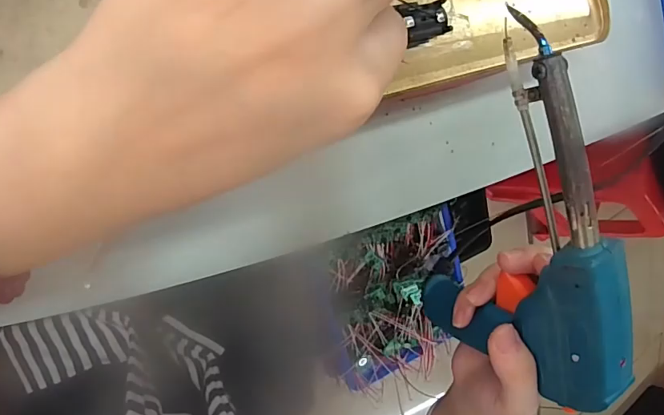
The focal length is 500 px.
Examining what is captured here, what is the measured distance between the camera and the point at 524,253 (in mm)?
234

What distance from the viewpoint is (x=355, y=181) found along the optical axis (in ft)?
0.878

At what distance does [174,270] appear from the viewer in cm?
23.0

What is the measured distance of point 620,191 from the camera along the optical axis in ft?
3.249

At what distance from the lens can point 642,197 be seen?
958 mm

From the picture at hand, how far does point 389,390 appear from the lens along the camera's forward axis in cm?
77.7

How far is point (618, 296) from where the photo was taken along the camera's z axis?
0.598 ft

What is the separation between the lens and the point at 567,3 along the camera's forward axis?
250mm
